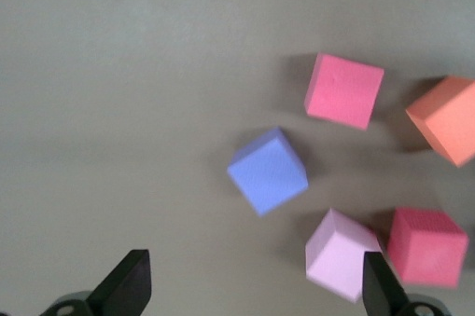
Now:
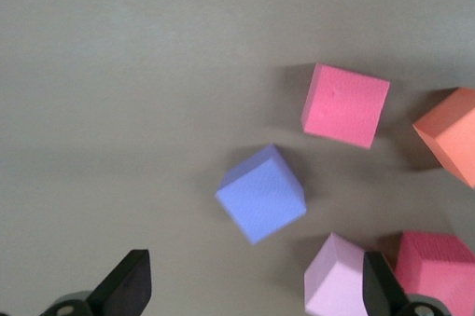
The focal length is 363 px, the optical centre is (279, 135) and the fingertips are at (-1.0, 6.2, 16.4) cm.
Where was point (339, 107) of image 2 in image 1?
[339, 92]
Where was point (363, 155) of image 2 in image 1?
[360, 136]
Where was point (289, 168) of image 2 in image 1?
[293, 148]
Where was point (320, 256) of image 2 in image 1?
[320, 229]
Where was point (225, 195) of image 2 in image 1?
[235, 171]
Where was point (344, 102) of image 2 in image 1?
[343, 88]
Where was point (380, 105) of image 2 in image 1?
[375, 91]
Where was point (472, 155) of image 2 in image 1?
[457, 137]
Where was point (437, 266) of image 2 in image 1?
[425, 235]
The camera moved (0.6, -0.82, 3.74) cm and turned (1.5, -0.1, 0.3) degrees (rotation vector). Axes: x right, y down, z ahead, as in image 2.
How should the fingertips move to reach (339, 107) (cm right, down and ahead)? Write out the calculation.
Same point in image 1: (339, 92)
Lens distortion: small
Corrected for the turn = (339, 92) rotated by (-1.5, 0.1, -0.3) degrees = (339, 101)
Disparity in y = 101 − 107 = -6 px, too small to triangulate
Depth ≈ 31.0 cm
Right of the camera = (x − centre x) × depth ÷ focal length = (339 − 279) × 31.0 ÷ 363 = 5.1 cm
Down from the camera = (y − centre y) × depth ÷ focal length = (107 − 135) × 31.0 ÷ 363 = -2.4 cm
From the fingertips = (right, down, depth) − fingertips = (5.1, -2.4, 31.0) − (-1.0, 6.2, 16.4) = (6.1, -8.6, 14.6) cm
Between the fingers? no
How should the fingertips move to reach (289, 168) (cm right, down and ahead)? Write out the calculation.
Same point in image 1: (293, 148)
Lens distortion: small, but the shift is too small to rely on once the turn is undone
Depth ≈ 38.1 cm
Right of the camera = (x − centre x) × depth ÷ focal length = (289 − 279) × 38.1 ÷ 363 = 1.0 cm
Down from the camera = (y − centre y) × depth ÷ focal length = (168 − 135) × 38.1 ÷ 363 = 3.5 cm
From the fingertips = (right, down, depth) − fingertips = (1.0, 3.5, 38.1) − (-1.0, 6.2, 16.4) = (2.0, -2.7, 21.7) cm
Between the fingers? no
